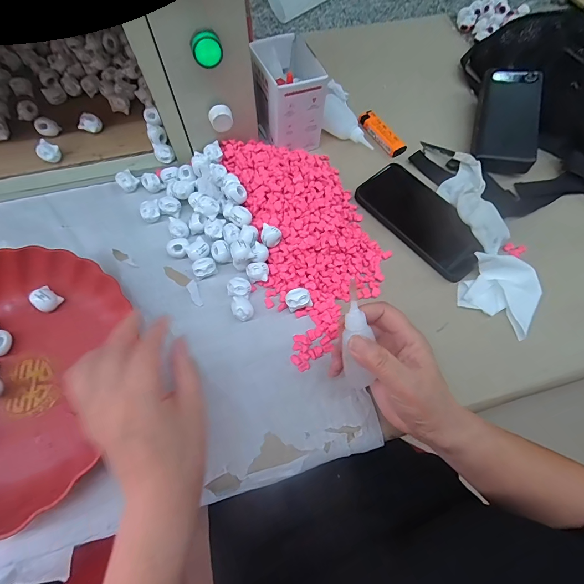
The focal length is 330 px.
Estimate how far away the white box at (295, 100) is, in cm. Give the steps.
Edge pixels: (286, 34), (298, 148)
True span across the view ≈ 14.6 cm
Span in pixels = √((298 − 286)² + (148 − 34)²) = 115 px
Depth = focal length × true span ÷ span in pixels = 330 × 14.6 ÷ 115 = 41.9 cm
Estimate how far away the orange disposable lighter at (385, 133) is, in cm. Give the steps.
Edge pixels: (361, 113), (401, 154)
True span across the view ≈ 7.9 cm
Span in pixels = √((401 − 361)² + (154 − 113)²) = 57 px
Depth = focal length × true span ÷ span in pixels = 330 × 7.9 ÷ 57 = 45.7 cm
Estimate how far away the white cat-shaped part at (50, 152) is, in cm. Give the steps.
Edge pixels: (35, 146), (61, 158)
True span across the view ≈ 3.6 cm
Span in pixels = √((61 − 35)² + (158 − 146)²) = 29 px
Depth = focal length × true span ÷ span in pixels = 330 × 3.6 ÷ 29 = 41.0 cm
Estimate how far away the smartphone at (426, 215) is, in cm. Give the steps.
Edge pixels: (369, 177), (474, 268)
True span across the view ≈ 16.7 cm
Span in pixels = √((474 − 369)² + (268 − 177)²) = 139 px
Depth = focal length × true span ÷ span in pixels = 330 × 16.7 ÷ 139 = 39.6 cm
